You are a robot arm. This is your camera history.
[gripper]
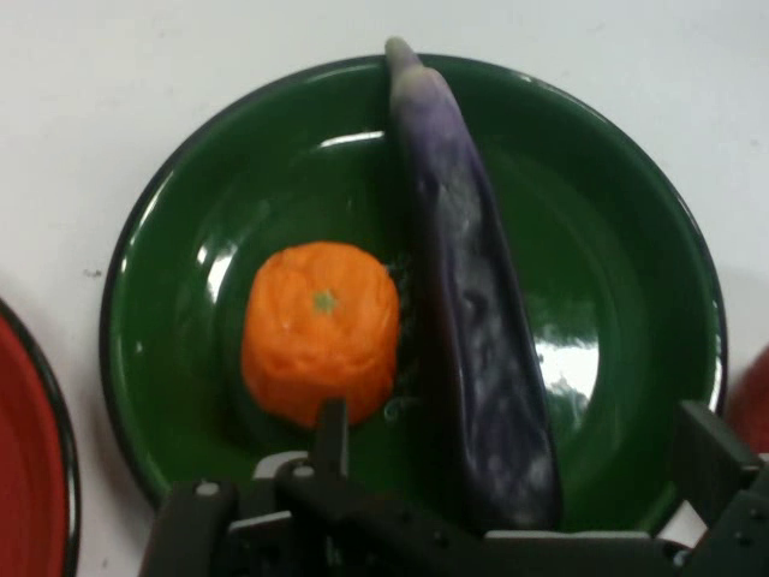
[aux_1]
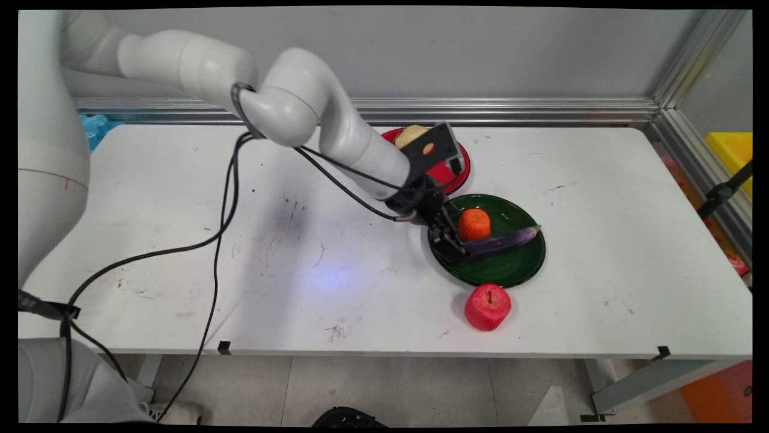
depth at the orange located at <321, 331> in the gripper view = 23.4 cm
